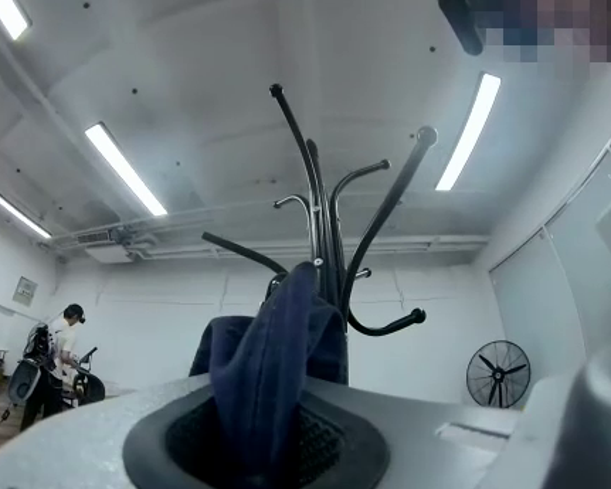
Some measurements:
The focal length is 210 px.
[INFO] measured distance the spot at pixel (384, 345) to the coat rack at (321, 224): 282 cm
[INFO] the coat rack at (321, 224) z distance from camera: 33 cm
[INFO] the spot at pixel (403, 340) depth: 264 cm
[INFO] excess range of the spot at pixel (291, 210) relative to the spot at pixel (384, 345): 81 cm
